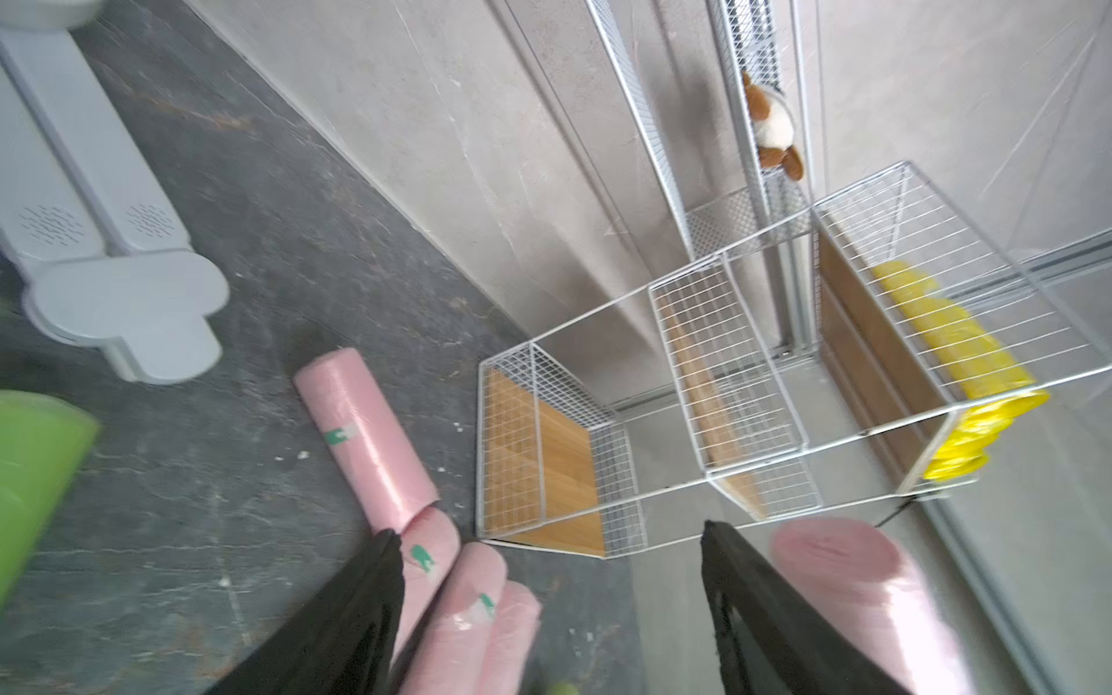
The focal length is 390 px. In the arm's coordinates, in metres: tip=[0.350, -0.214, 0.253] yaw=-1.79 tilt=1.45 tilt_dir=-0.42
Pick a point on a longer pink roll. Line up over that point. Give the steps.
Longer pink roll: pixel (446, 667)
Going straight down, the gripper lands at: (112, 673)
Gap right in the image ≈ 0.168 m
Gap up in the image ≈ 0.024 m
Image right, in the arm's axes = (cos(yaw), sin(yaw)) = (cos(-1.79), sin(-1.79)) = (-0.217, -0.976)
Image up, in the arm's axes = (-sin(yaw), cos(yaw)) = (0.976, -0.217)
Move = gap right × image right + gap up × image up = 0.168 × (-0.217, -0.976) + 0.024 × (0.976, -0.217) = (-0.013, -0.169) m
Goal = tip + move = (0.350, -0.214) + (-0.013, -0.169) = (0.337, -0.383) m
Length of the move = √((-0.013)² + (-0.169)²) = 0.169 m
Already lined up (within 0.02 m)? 0.169 ≥ 0.02, so no
